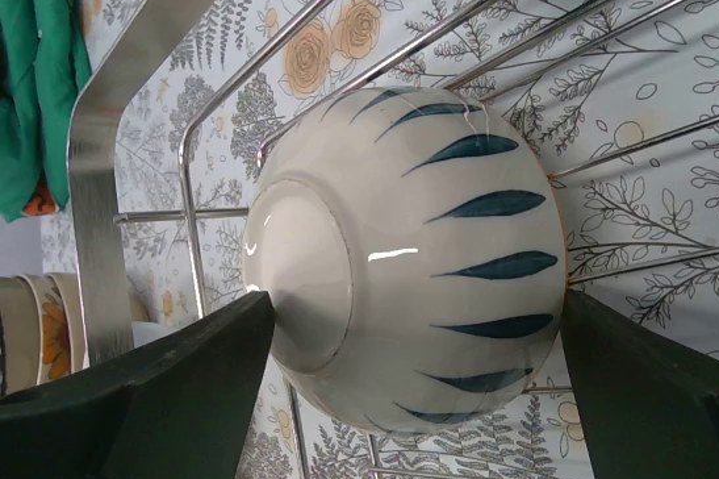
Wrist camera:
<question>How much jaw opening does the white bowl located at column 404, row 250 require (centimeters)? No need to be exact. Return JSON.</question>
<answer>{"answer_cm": 9}</answer>
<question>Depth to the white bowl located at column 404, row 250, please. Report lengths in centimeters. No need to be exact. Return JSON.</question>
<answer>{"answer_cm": 12}</answer>
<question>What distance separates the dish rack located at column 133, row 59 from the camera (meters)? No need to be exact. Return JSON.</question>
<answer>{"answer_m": 0.14}</answer>
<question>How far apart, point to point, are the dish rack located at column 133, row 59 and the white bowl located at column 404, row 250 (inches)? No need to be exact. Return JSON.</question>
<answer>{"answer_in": 4}</answer>
